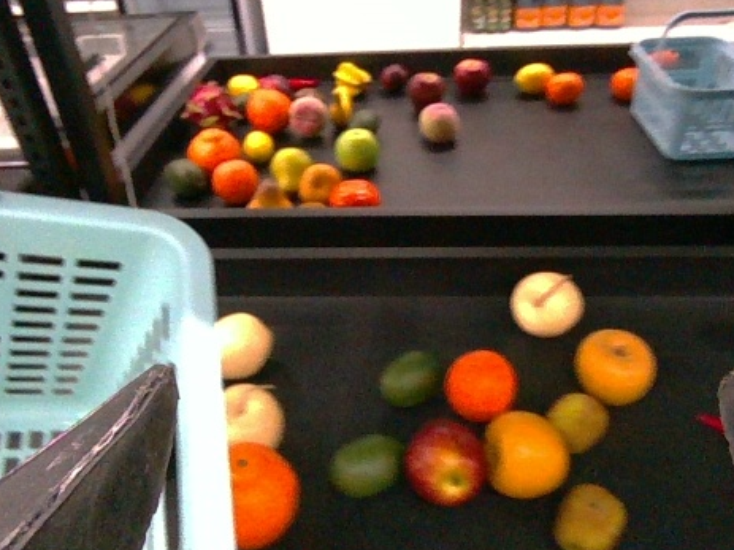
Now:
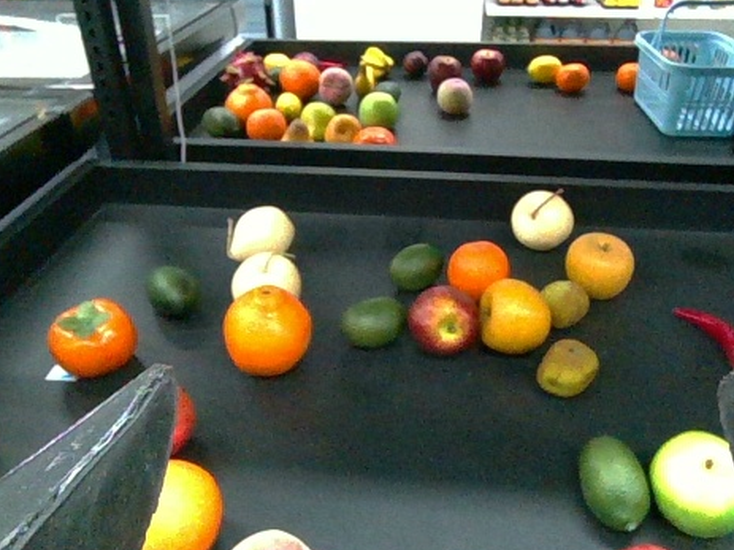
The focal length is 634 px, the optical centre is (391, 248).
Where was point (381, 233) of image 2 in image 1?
[369, 323]
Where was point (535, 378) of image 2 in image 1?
[554, 534]
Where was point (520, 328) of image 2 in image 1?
[534, 474]
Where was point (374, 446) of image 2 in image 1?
out of view
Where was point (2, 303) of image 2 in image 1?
out of view
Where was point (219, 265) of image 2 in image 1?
hidden
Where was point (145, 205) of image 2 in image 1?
hidden
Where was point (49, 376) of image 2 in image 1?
out of view
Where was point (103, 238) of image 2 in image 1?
hidden
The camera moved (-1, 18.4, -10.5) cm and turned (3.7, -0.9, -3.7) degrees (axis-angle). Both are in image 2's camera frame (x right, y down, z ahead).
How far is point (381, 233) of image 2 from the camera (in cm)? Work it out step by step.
Match in image 1: (369, 323)
Lens distortion: small
Without the rotation = (369, 323) rotated by (-3.7, 0.9, 3.7) degrees = (373, 364)
Disparity in y = 364 - 233 = 131 px
Pixels from centre = 364 - 248 = 116 px
Depth = (focal length * move down - pixels from centre * move ahead) / disparity = (634 * 18.4 - 116 * (-10.5)) / 131 = (11665.6 - (-1218)) / 131 = 12883.6 / 131 = 98.3 cm
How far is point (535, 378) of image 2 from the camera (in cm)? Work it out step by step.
Match in image 1: (554, 534)
Lens distortion: small
Without the rotation = (554, 534) rotated by (-3.7, 0.9, 3.7) degrees = (549, 597)
Disparity in y = 597 - 378 = 219 px
Pixels from centre = 597 - 248 = 349 px
Depth = (focal length * move down - pixels from centre * move ahead) / disparity = (634 * 18.4 - 349 * (-10.5)) / 219 = (11665.6 - (-3664.5)) / 219 = 15330.1 / 219 = 70.0 cm
